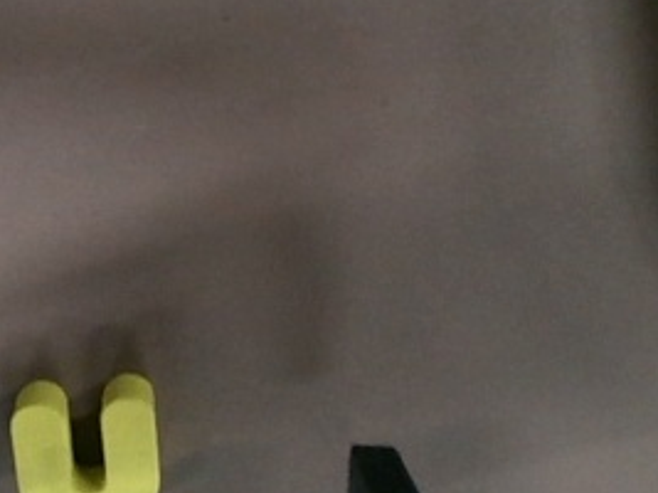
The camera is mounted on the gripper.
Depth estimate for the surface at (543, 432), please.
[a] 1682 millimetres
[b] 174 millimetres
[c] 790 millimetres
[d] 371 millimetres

[b]

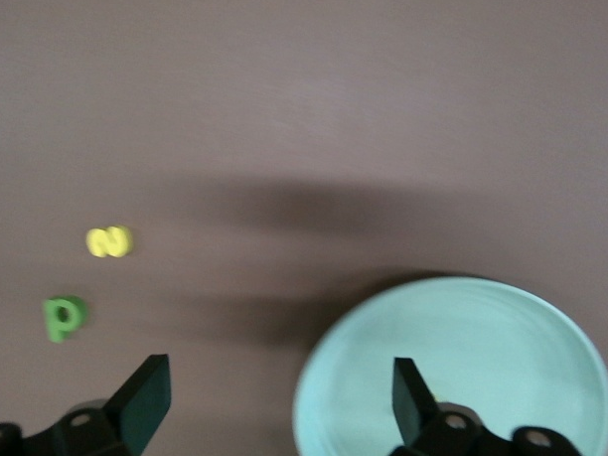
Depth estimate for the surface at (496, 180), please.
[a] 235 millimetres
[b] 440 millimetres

[a]

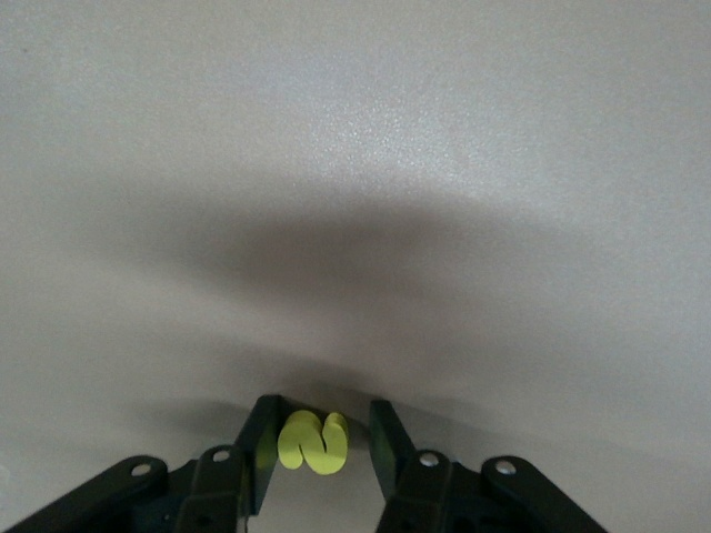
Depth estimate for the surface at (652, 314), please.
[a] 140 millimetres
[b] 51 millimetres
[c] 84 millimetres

[a]

